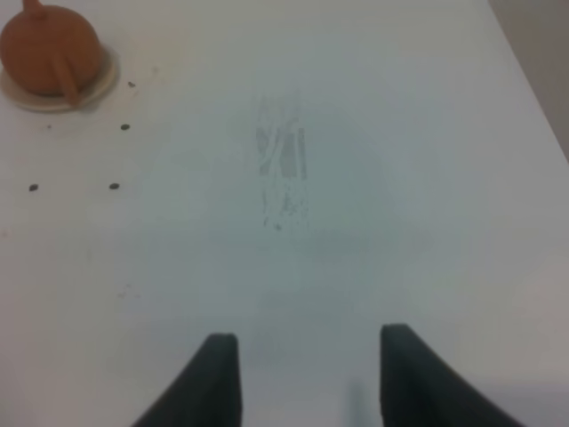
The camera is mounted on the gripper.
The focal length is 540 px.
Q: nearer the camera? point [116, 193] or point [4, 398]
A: point [4, 398]
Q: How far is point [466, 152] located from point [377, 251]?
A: 14.5 centimetres
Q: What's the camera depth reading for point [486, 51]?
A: 59.4 centimetres
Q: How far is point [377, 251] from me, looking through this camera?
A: 42.9 centimetres
